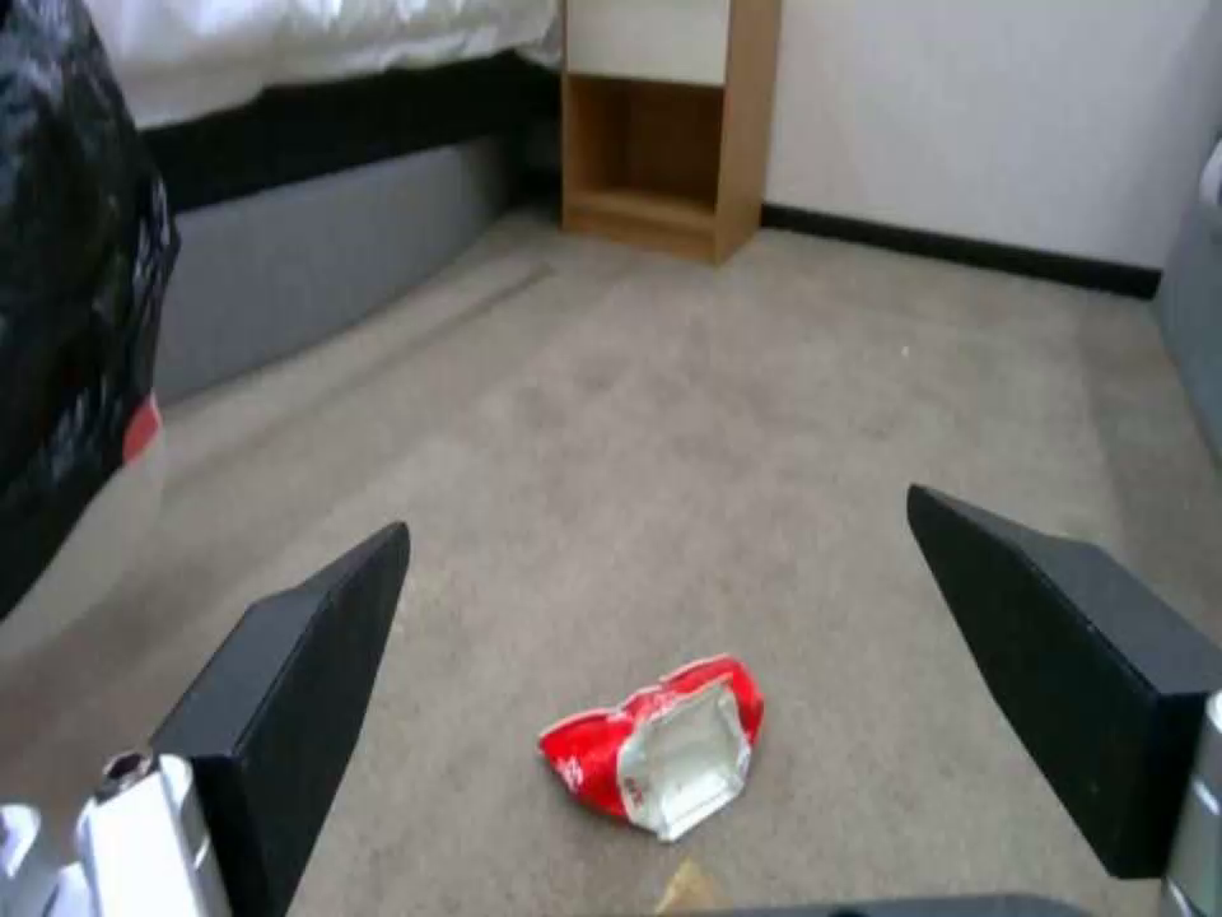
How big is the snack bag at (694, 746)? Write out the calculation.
True size ≈ 14.5 cm
Opposite edges: (576, 798), (761, 717)
Size in the image = √((761 − 576)² + (798 − 717)²) = 202 px
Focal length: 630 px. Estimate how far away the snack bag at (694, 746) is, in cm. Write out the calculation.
Depth = focal length × true size ÷ size in the image = 630 × 14.5 ÷ 202 = 45.2 cm
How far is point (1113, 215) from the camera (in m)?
1.283
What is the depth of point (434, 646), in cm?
55.7
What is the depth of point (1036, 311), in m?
1.235
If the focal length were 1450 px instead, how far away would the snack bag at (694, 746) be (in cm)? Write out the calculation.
Depth = focal length × true size ÷ size in the image = 1450 × 14.5 ÷ 202 = 104.1 cm
